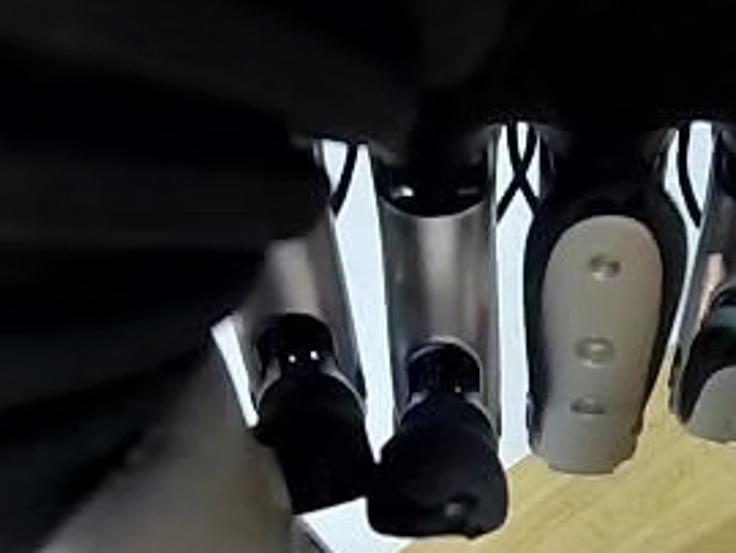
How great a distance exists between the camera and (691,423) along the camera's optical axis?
0.105 meters

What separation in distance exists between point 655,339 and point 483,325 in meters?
0.024

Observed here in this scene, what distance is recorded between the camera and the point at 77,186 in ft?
0.165

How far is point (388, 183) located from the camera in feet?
0.326

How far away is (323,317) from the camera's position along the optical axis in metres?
0.115

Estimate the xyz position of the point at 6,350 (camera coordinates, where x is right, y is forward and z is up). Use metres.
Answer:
(-0.021, 0.053, -0.005)

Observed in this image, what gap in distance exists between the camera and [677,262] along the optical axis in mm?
94

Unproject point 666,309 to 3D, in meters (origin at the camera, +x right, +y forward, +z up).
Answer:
(0.037, 0.099, -0.003)

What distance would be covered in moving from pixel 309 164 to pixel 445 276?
0.157 feet

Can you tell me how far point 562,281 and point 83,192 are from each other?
0.195 feet

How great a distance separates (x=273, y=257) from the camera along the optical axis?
0.109m

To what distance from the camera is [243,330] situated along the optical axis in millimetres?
114

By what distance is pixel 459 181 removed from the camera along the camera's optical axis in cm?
9.6

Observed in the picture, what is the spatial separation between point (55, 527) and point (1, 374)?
13mm

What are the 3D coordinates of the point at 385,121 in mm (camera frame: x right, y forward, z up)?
(2, 61, 10)

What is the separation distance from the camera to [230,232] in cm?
5.7
